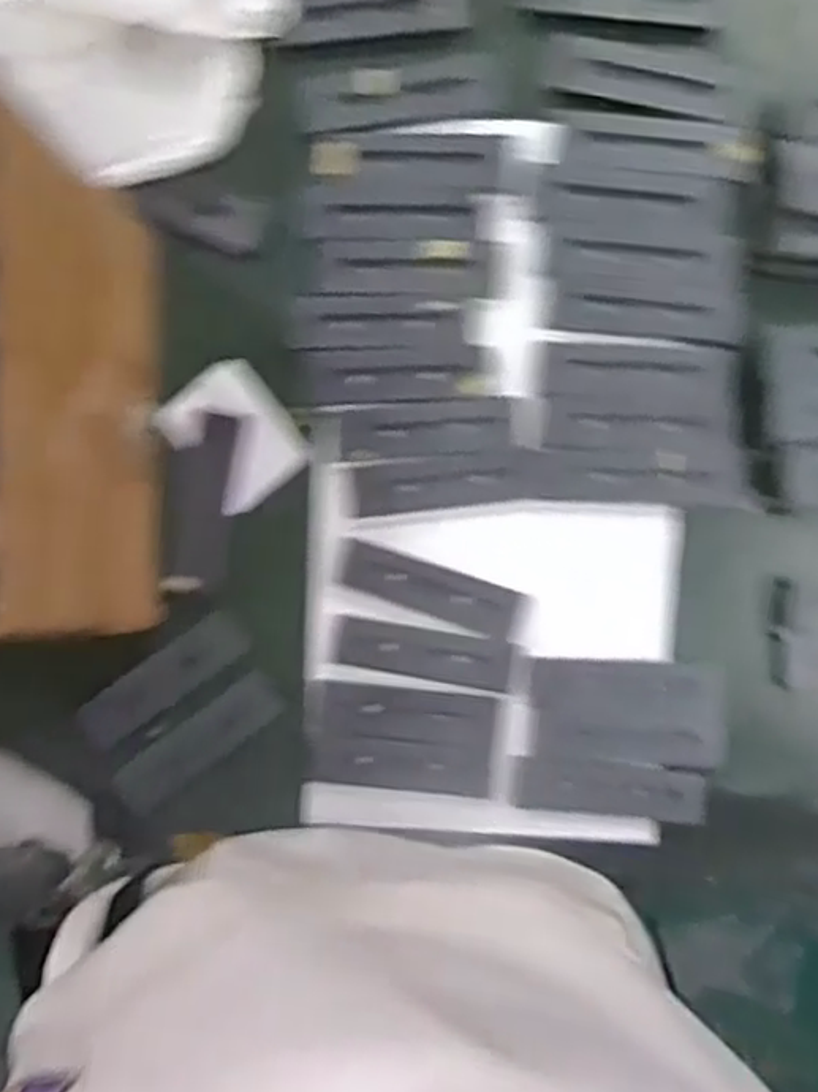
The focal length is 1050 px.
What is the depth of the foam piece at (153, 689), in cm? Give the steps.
Edges: (85, 735), (240, 624)
Physical size ≈ 11.3 cm
Apparent size = sqrt((240 - 85)^2 + (735 - 624)^2) = 191 px
Depth = focal length * physical size / apparent size = 1050 * 11.3 / 191 = 62.1 cm
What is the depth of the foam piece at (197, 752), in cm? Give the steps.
Edges: (122, 800), (274, 686)
Physical size ≈ 11.3 cm
Apparent size = sqrt((274 - 122)^2 + (800 - 686)^2) = 190 px
Depth = focal length * physical size / apparent size = 1050 * 11.3 / 190 = 62.4 cm
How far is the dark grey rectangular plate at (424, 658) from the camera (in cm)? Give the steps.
Edges: (333, 638), (510, 669)
Physical size ≈ 10.6 cm
Apparent size = sqrt((510 - 333)^2 + (669 - 638)^2) = 180 px
Depth = focal length * physical size / apparent size = 1050 * 10.6 / 180 = 61.8 cm
